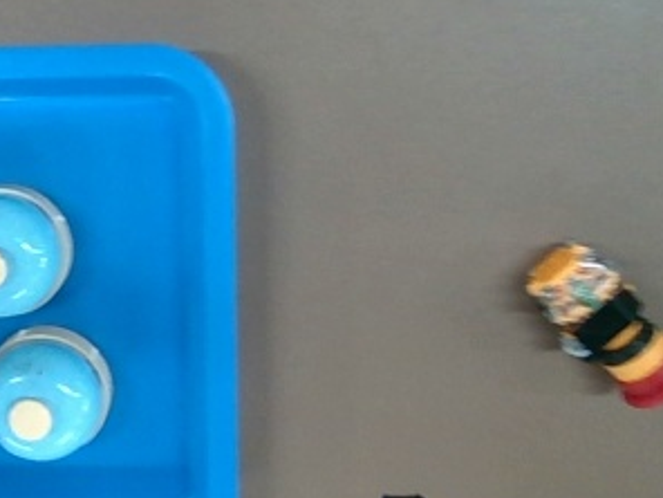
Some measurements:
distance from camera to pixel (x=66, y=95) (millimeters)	397
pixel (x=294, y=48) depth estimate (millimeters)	406
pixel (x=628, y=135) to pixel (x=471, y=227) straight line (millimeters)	83
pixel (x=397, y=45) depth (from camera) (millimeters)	410
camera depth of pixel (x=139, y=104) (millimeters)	403
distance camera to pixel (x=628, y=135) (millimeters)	429
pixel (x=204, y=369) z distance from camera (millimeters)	412
